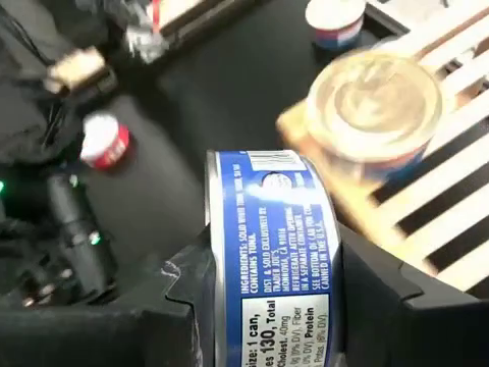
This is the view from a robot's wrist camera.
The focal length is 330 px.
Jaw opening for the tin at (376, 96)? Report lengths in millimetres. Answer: 83 millimeters.
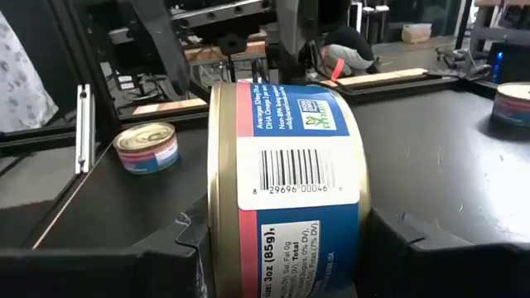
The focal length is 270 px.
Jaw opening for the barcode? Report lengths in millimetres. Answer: 11 millimeters.
